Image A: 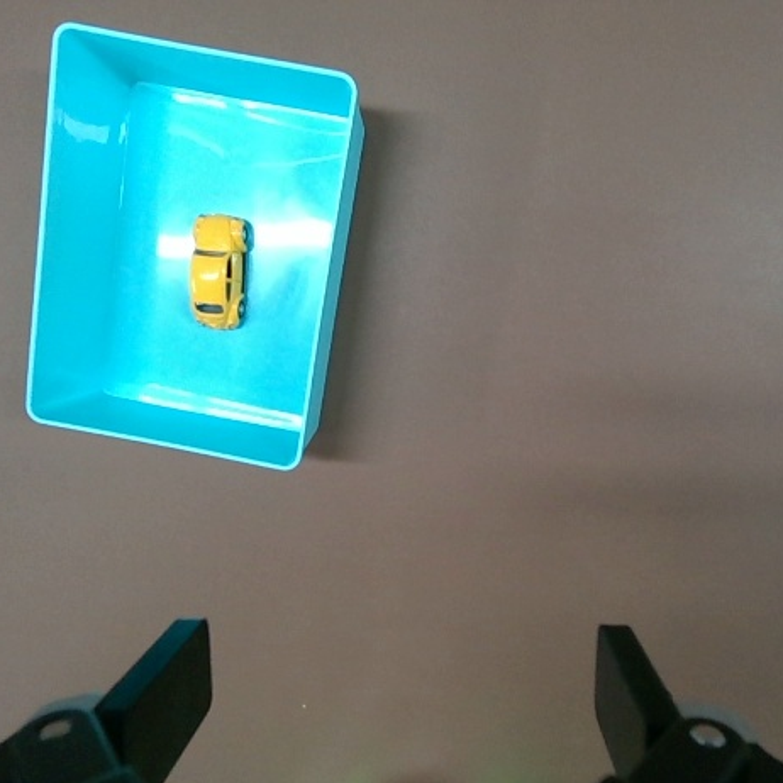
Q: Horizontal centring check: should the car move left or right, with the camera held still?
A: right
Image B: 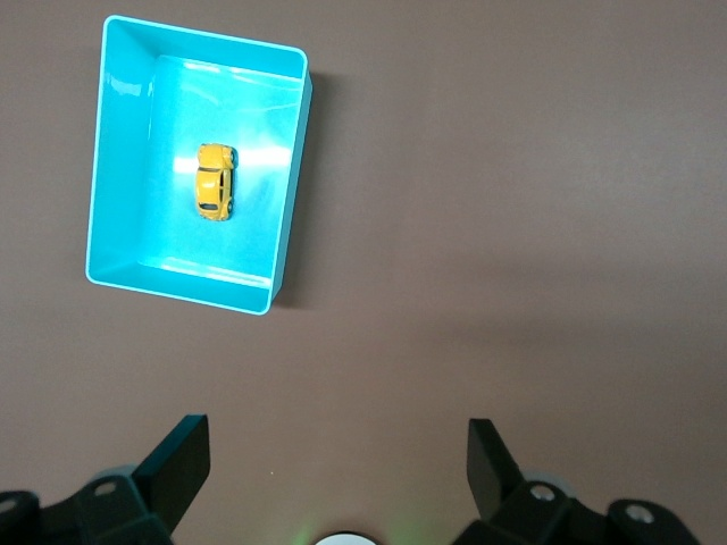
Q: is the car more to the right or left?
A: left
